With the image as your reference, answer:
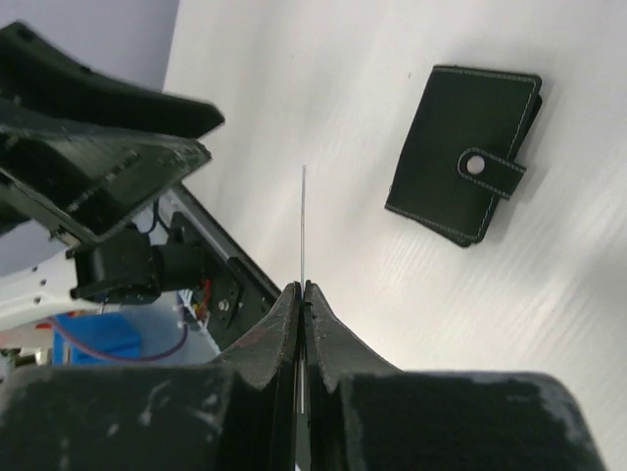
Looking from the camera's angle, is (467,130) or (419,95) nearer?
(467,130)

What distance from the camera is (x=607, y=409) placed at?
209mm

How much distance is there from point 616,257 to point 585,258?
1.4 centimetres

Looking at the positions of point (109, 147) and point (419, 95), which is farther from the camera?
point (419, 95)

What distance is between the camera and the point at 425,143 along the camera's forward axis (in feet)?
0.876

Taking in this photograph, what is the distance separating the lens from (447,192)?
0.842ft

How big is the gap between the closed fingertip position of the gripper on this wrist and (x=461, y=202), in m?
0.149

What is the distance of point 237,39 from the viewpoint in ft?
1.482

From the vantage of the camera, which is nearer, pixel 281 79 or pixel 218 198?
pixel 281 79

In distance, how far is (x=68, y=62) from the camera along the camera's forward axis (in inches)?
8.22

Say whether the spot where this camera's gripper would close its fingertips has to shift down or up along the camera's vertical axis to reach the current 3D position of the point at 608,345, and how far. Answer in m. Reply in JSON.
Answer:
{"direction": "down", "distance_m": 0.038}

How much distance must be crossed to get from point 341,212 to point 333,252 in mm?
38

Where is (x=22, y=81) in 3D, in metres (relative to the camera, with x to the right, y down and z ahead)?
(-0.154, -0.083, 0.200)

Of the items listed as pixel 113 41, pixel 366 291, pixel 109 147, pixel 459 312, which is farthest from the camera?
pixel 113 41

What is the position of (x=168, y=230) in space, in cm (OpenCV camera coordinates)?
(-21.6, -1.3, 57.2)

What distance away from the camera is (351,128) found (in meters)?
0.332

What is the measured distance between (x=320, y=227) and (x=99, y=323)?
22.36 inches

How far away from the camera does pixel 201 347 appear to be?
1.788 feet

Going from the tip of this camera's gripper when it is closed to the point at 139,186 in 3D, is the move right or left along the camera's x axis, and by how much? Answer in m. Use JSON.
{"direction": "left", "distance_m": 0.090}

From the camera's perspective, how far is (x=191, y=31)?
0.532 metres

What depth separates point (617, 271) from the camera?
0.203 m

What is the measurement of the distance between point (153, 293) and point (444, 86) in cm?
37.2

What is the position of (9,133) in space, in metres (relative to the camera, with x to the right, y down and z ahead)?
(-0.139, -0.048, 0.173)

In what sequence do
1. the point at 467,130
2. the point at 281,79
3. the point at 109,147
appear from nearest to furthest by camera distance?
the point at 109,147 < the point at 467,130 < the point at 281,79

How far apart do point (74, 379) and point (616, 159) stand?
25.3 centimetres

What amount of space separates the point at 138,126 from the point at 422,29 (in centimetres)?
21.0

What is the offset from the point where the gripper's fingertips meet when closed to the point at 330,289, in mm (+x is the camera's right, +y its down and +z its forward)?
(20, 27, 209)
